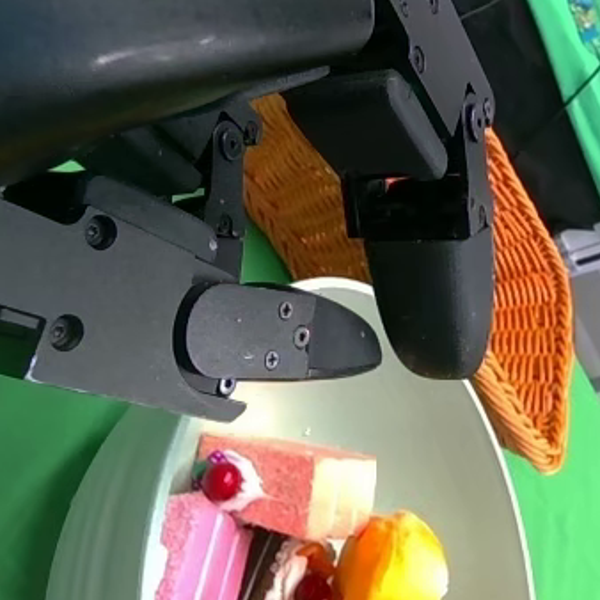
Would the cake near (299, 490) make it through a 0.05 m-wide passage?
yes
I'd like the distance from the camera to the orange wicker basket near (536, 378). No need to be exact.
about 0.46 m
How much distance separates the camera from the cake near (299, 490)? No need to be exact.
about 0.26 m
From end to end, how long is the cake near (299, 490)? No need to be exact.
about 0.07 m
